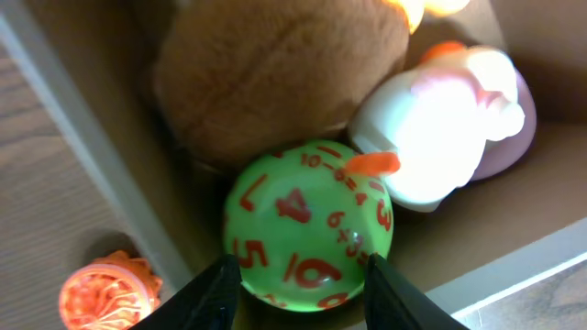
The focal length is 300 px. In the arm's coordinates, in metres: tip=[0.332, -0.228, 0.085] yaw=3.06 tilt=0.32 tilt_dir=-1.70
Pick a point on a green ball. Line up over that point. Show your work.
Green ball: at (308, 219)
Spot straight below the gripper: (292, 270)
Offset right in the image ≈ 0.005 m
Offset up in the image ≈ 0.016 m
Image right, in the arm's axes = (cos(yaw), sin(yaw)) = (cos(3.06), sin(3.06)) = (-0.997, 0.082)
Image up, in the arm's axes = (-sin(yaw), cos(yaw)) = (-0.082, -0.997)
Move = offset right × image right + offset up × image up = 0.005 × (-0.997, 0.082) + 0.016 × (-0.082, -0.997) = (-0.006, -0.016) m
New position = tip + move = (0.332, -0.228) + (-0.006, -0.016) = (0.326, -0.244) m
Length of the move = √((-0.006)² + (-0.016)²) = 0.017 m
Lined up before moving (within 0.02 m)? 0.017 < 0.02, so yes
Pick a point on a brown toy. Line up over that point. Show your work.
Brown toy: at (271, 67)
Spot straight below the gripper: (292, 270)
Offset right in the image ≈ -0.008 m
Offset up in the image ≈ 0.065 m
Image right, in the arm's axes = (cos(yaw), sin(yaw)) = (cos(3.06), sin(3.06)) = (-0.997, 0.082)
Image up, in the arm's axes = (-sin(yaw), cos(yaw)) = (-0.082, -0.997)
Move = offset right × image right + offset up × image up = -0.008 × (-0.997, 0.082) + 0.065 × (-0.082, -0.997) = (0.003, -0.065) m
New position = tip + move = (0.332, -0.228) + (0.003, -0.065) = (0.335, -0.293) m
Length of the move = √(0.003² + (-0.065)²) = 0.065 m
Lined up before moving (within 0.02 m)? 0.065 ≥ 0.02, so no
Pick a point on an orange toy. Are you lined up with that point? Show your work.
Orange toy: at (108, 294)
Spot straight below the gripper: (292, 270)
Offset right in the image ≈ -0.105 m
Offset up in the image ≈ -0.053 m
Image right, in the arm's axes = (cos(yaw), sin(yaw)) = (cos(3.06), sin(3.06)) = (-0.997, 0.082)
Image up, in the arm's axes = (-sin(yaw), cos(yaw)) = (-0.082, -0.997)
Move = offset right × image right + offset up × image up = -0.105 × (-0.997, 0.082) + (-0.053) × (-0.082, -0.997) = (0.109, 0.044) m
New position = tip + move = (0.332, -0.228) + (0.109, 0.044) = (0.441, -0.184) m
Length of the move = √(0.109² + 0.044²) = 0.118 m
Lined up (within 0.02 m)? 0.118 ≥ 0.02, so no
